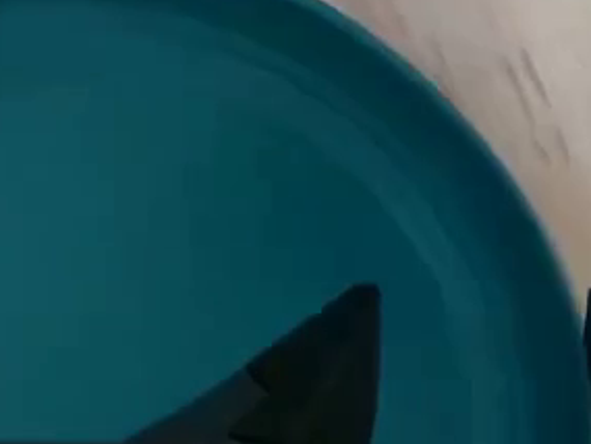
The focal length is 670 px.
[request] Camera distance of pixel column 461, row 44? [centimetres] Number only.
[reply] 14.4
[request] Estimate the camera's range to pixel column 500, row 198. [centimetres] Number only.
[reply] 14.5
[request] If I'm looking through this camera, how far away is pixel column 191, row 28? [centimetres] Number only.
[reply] 14.8
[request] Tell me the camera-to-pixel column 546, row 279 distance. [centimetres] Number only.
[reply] 14.6
